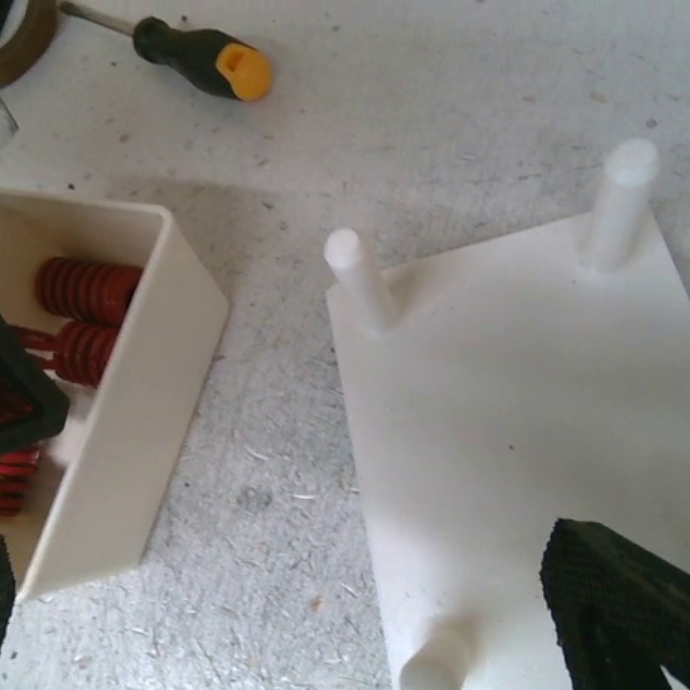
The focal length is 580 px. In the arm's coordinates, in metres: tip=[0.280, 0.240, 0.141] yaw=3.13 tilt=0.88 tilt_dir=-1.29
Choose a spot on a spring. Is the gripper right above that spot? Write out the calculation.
Spring: at (80, 291)
Spot straight below the gripper: (383, 568)
Error right in the image: about -0.127 m
Error up in the image: about 0.121 m
Image right, in the arm's axes = (cos(yaw), sin(yaw)) = (cos(3.13), sin(3.13)) = (-1.000, 0.012)
Image up, in the arm's axes = (-sin(yaw), cos(yaw)) = (-0.012, -1.000)
Move = error right * image right + error up * image up = -0.127 * (-1.000, 0.012) + 0.121 * (-0.012, -1.000) = (0.126, -0.123) m
Goal = tip + move = (0.280, 0.240) + (0.126, -0.123) = (0.406, 0.117) m
Distance to move = sqrt(0.126^2 + (-0.123)^2) = 0.176 m
Lined up (within 0.02 m)? 0.176 >= 0.02, so no
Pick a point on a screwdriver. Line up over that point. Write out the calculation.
Screwdriver: at (223, 66)
Spot straight below the gripper: (383, 568)
Error right in the image: about -0.058 m
Error up in the image: about 0.230 m
Image right, in the arm's axes = (cos(yaw), sin(yaw)) = (cos(3.13), sin(3.13)) = (-1.000, 0.012)
Image up, in the arm's axes = (-sin(yaw), cos(yaw)) = (-0.012, -1.000)
Move = error right * image right + error up * image up = -0.058 * (-1.000, 0.012) + 0.230 * (-0.012, -1.000) = (0.055, -0.231) m
Goal = tip + move = (0.280, 0.240) + (0.055, -0.231) = (0.335, 0.009) m
Distance to move = sqrt(0.055^2 + (-0.231)^2) = 0.237 m
Lined up before the move (within 0.02 m)? 0.237 >= 0.02, so no
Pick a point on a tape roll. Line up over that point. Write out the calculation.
Tape roll: at (14, 56)
Spot straight below the gripper: (383, 568)
Error right in the image: about -0.213 m
Error up in the image: about 0.310 m
Image right, in the arm's axes = (cos(yaw), sin(yaw)) = (cos(3.13), sin(3.13)) = (-1.000, 0.012)
Image up, in the arm's axes = (-sin(yaw), cos(yaw)) = (-0.012, -1.000)
Move = error right * image right + error up * image up = -0.213 * (-1.000, 0.012) + 0.310 * (-0.012, -1.000) = (0.209, -0.313) m
Goal = tip + move = (0.280, 0.240) + (0.209, -0.313) = (0.489, -0.073) m
Distance to move = sqrt(0.209^2 + (-0.313)^2) = 0.376 m
Lined up before the move (within 0.02 m)? 0.376 >= 0.02, so no
